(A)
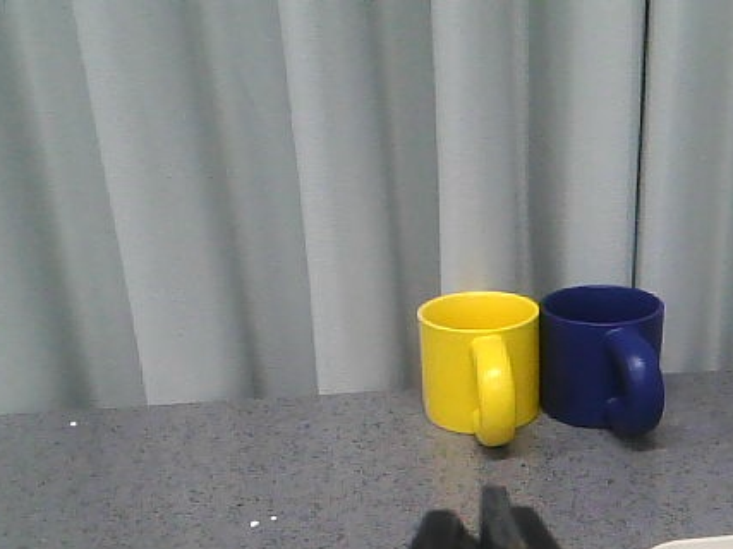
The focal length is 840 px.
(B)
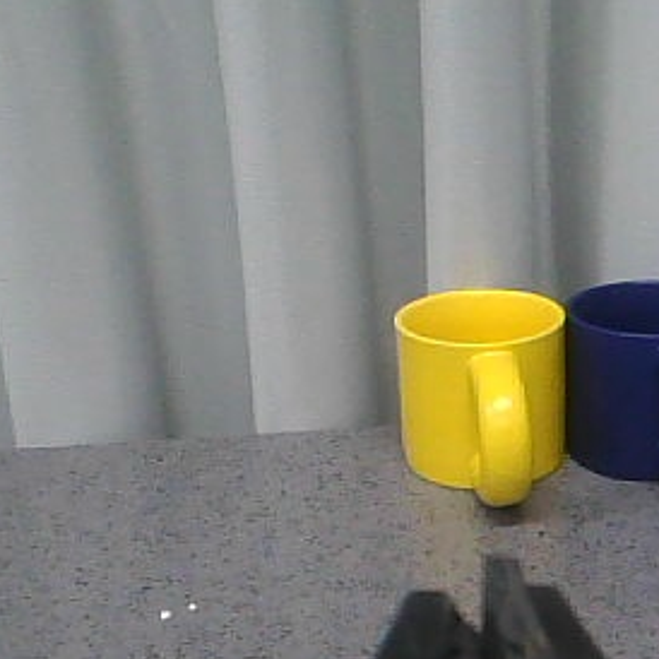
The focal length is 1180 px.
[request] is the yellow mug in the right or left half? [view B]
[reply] Right
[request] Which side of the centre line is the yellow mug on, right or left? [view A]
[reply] Right
